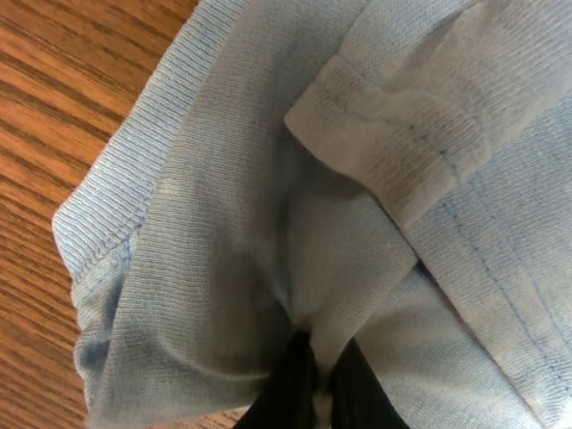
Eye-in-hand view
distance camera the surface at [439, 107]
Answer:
~8.1 centimetres
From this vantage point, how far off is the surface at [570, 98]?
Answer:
~7.8 centimetres
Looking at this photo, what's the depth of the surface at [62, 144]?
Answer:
~10.1 centimetres
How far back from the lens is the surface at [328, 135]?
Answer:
~8.8 centimetres
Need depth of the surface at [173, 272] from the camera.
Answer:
~9.5 centimetres
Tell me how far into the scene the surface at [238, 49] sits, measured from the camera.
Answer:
~8.6 centimetres
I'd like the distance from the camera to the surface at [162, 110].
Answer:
~9.3 centimetres
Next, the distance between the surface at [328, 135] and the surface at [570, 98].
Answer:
~5.3 centimetres
